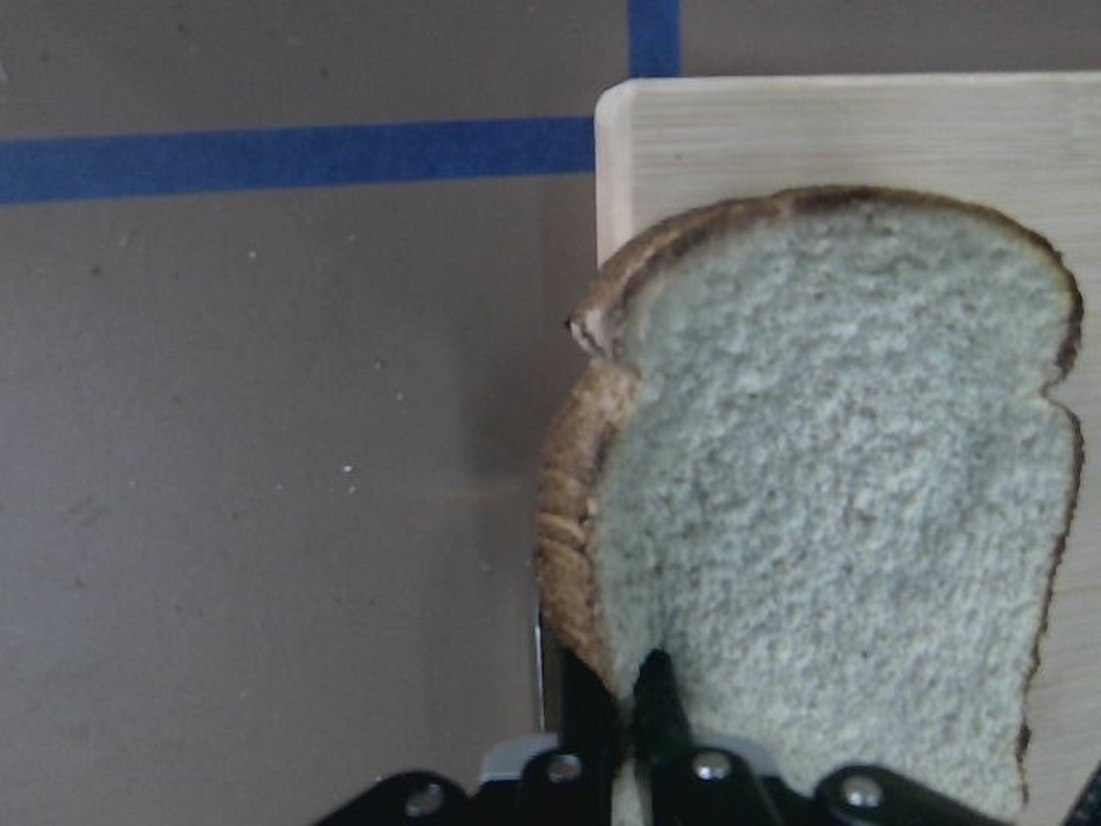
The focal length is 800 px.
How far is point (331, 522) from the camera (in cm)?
15.8
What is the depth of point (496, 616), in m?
0.17
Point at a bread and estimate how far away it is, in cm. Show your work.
Location: (812, 456)
Edge pixels: (764, 742), (859, 187)
Span in pixels = √((859 - 764)² + (742 - 187)²) = 563 px
True span ≈ 10.7 cm
Distance = focal length · true span / span in pixels = 800 · 10.7 / 563 = 15.2 cm
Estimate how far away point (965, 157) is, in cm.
15.4
